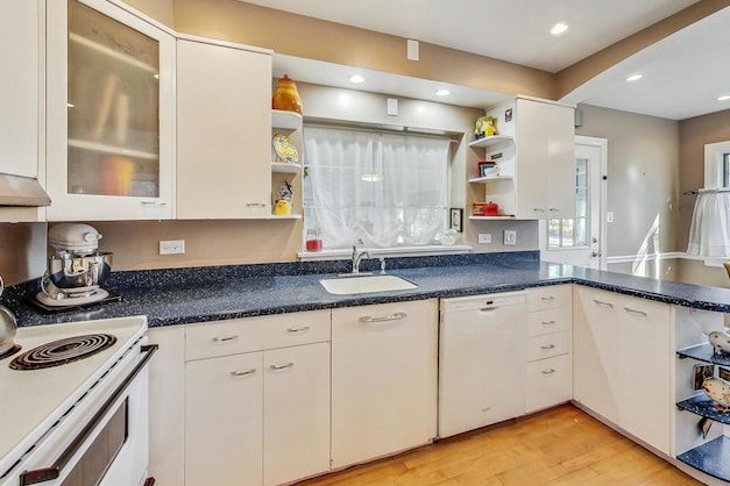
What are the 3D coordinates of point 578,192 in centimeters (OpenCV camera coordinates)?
(226, -54, 342)

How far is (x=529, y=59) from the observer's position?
2555 millimetres

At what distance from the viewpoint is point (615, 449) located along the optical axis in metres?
1.86

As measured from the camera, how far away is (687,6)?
1.89 metres

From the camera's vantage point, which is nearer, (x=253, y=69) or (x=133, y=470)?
(x=133, y=470)

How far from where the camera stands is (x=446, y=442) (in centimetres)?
192

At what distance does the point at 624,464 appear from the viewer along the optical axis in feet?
5.73

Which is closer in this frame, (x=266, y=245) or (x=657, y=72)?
(x=266, y=245)

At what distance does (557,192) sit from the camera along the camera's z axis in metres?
2.69

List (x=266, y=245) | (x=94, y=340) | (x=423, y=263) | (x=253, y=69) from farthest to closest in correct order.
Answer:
(x=423, y=263) > (x=266, y=245) > (x=253, y=69) > (x=94, y=340)

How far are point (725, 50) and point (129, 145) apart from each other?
4060mm

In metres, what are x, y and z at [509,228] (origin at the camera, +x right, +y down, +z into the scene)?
(1.33, -0.13, 2.96)

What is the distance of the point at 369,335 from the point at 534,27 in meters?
2.24

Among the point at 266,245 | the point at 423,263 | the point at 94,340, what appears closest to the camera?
the point at 94,340

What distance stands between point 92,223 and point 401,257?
197cm

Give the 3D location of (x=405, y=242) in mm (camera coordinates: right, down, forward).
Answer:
(344, -4, 2716)

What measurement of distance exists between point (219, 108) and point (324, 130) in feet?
2.79

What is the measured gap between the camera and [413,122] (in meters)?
2.60

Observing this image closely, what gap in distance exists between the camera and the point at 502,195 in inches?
107

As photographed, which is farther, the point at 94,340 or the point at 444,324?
the point at 444,324

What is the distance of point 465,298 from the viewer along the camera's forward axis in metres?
1.87

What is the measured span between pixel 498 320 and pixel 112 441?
6.16ft

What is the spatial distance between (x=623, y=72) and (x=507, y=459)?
277 cm
